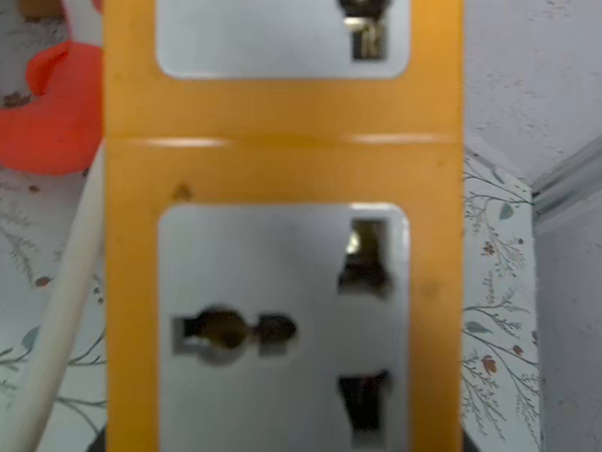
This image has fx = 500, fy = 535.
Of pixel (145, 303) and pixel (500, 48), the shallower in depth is pixel (145, 303).
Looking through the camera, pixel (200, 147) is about 7cm away.
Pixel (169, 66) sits 6cm from the camera.
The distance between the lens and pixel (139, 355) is 7cm.
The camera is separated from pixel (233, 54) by 6cm.
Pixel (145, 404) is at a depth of 7cm.
